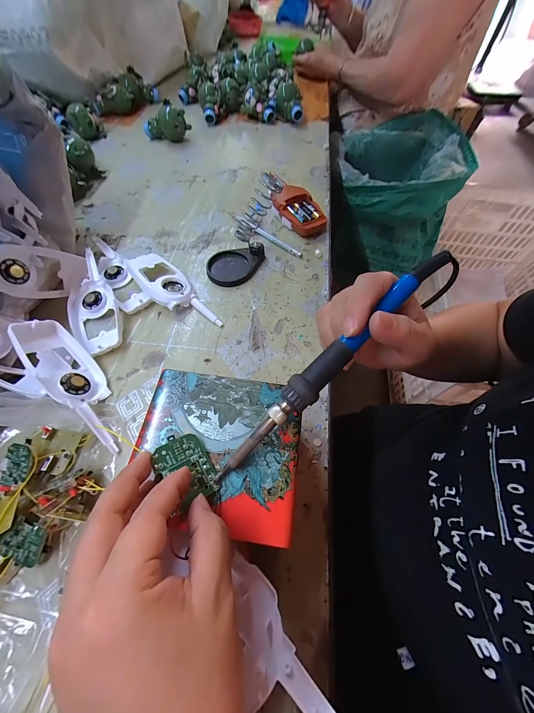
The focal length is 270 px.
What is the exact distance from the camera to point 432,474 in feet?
0.916

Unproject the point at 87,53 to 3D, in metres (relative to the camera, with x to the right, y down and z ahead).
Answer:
(-0.450, -0.757, 0.678)

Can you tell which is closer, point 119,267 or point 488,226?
point 119,267

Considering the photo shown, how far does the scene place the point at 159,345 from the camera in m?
0.345

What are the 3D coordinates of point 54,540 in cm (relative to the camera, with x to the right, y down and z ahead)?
(-18.7, 16.1, 23.8)

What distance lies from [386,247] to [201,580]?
0.824 metres

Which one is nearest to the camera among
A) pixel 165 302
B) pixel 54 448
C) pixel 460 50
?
pixel 54 448

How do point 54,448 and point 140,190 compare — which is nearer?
point 54,448

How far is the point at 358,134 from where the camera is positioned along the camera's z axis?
0.784m

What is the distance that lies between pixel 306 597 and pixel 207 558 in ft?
0.487

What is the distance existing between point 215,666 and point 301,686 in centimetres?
8.1

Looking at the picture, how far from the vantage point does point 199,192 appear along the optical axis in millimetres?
527

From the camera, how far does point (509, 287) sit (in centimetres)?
121.5

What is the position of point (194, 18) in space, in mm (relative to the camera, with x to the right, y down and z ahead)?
(-248, -1150, 924)

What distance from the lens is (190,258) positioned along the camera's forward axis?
0.427m

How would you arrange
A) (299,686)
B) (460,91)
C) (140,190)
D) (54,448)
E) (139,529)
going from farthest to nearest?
1. (460,91)
2. (140,190)
3. (54,448)
4. (299,686)
5. (139,529)

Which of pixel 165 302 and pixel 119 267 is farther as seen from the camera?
pixel 119 267

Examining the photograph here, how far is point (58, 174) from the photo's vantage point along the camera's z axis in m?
0.375

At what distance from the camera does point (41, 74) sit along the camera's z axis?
60.3 centimetres

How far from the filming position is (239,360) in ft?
1.098

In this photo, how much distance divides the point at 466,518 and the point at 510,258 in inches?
56.79

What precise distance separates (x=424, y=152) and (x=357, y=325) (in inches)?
36.89
